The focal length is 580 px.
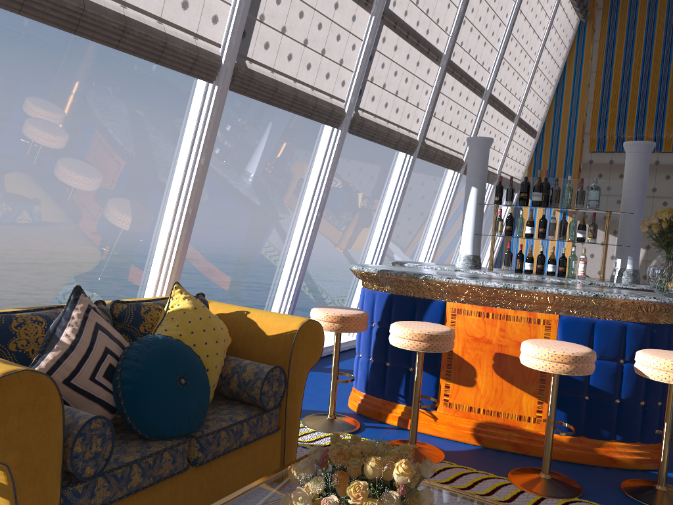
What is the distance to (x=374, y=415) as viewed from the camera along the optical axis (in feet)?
13.5

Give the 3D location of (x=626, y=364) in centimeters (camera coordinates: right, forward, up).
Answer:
(168, 354, -64)

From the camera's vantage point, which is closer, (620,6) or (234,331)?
(234,331)

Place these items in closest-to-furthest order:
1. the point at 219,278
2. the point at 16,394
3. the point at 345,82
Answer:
the point at 16,394 < the point at 345,82 < the point at 219,278

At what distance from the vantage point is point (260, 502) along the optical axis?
107 inches

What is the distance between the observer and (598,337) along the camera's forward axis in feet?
11.6

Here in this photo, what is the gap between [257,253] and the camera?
25.4 meters

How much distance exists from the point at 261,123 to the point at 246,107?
92cm

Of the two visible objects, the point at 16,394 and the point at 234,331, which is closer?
the point at 16,394

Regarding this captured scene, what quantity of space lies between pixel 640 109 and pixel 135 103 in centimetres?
1887

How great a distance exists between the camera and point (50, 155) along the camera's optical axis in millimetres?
20901

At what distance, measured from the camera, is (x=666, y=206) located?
905 cm

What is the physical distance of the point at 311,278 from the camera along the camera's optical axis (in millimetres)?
27148

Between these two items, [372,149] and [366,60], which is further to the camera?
[372,149]

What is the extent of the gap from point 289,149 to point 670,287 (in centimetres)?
2323

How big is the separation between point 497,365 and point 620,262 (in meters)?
1.70

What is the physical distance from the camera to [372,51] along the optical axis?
4.96 meters

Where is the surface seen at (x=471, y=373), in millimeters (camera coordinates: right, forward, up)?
(796, 3785, -747)

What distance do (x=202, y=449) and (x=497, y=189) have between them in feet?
11.2

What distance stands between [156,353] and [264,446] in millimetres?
763

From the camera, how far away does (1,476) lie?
1.73 meters

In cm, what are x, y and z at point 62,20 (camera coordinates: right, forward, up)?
(-133, 271, 111)

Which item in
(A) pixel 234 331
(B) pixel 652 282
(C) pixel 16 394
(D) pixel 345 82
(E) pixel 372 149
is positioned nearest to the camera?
(C) pixel 16 394
